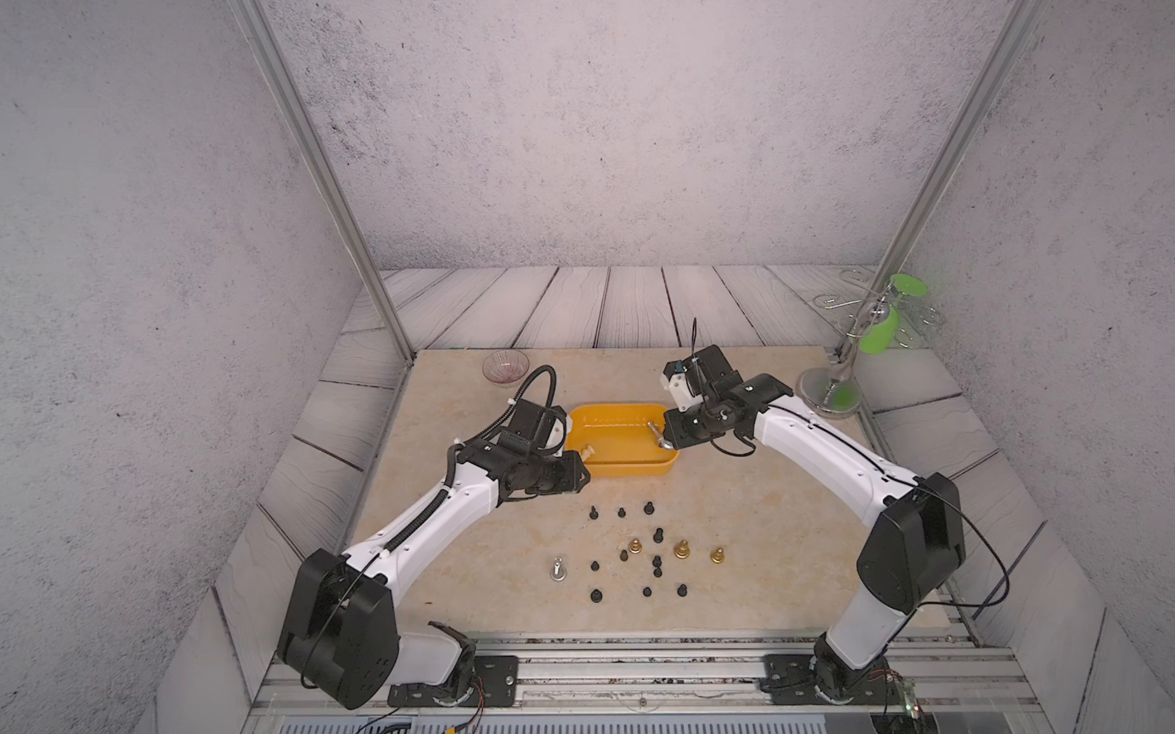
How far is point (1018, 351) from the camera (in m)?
0.754
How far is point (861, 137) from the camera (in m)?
0.865
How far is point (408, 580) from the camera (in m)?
0.463
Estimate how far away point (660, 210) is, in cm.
98.0
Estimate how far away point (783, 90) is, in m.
0.810
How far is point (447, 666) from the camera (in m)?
0.621
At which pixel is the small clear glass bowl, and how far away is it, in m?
(505, 367), 1.183 m
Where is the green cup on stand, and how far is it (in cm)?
(874, 341), 101.4 cm
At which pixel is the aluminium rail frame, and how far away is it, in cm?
(937, 682), 75.7 cm
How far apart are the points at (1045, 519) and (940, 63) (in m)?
0.761
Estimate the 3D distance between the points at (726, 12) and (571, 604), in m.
1.019
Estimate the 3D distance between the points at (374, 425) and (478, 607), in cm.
52.9
